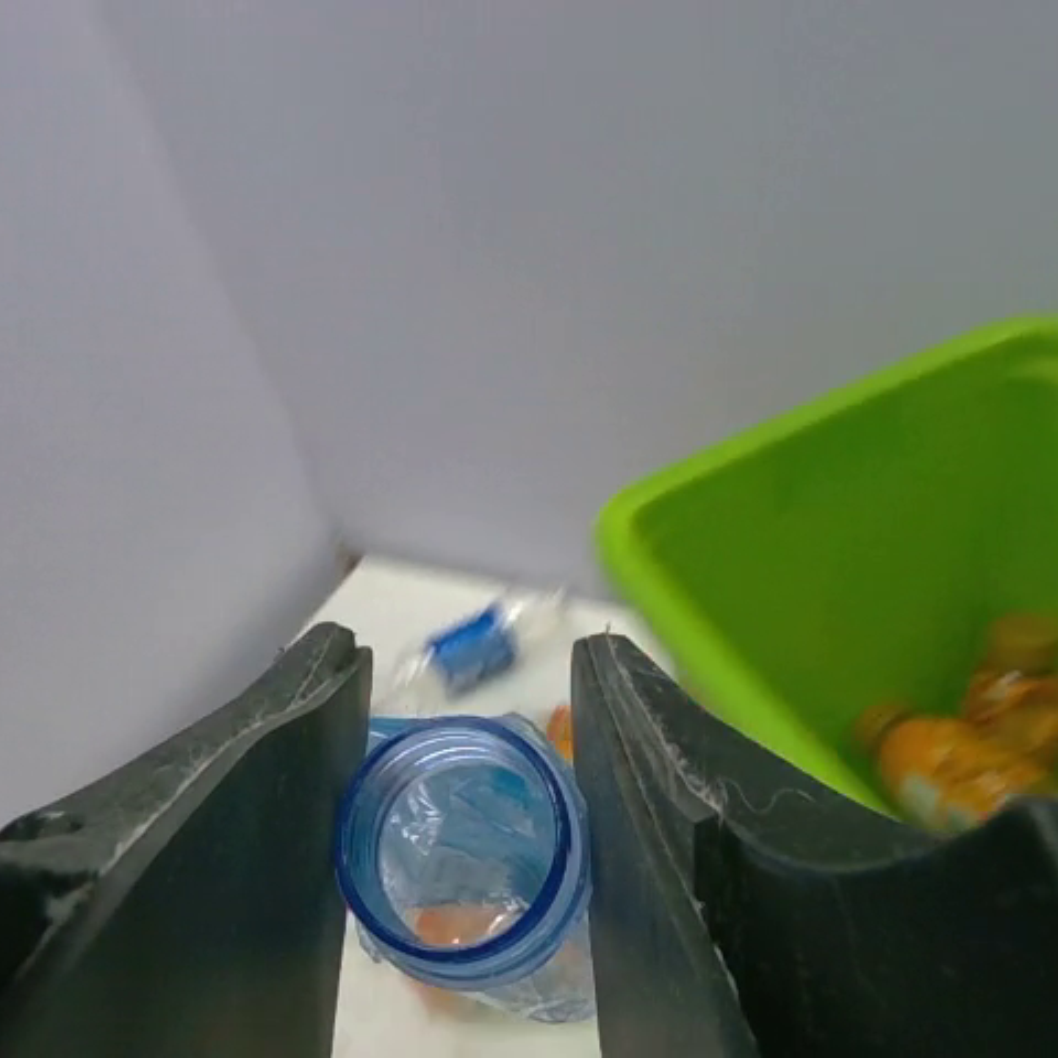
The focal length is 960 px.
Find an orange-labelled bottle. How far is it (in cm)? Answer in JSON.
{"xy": [1021, 695], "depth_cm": 56.7}
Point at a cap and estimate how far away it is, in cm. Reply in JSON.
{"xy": [1028, 633], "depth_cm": 57.0}
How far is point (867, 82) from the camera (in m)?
0.55
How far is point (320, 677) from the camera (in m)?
0.12
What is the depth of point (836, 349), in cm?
66.7
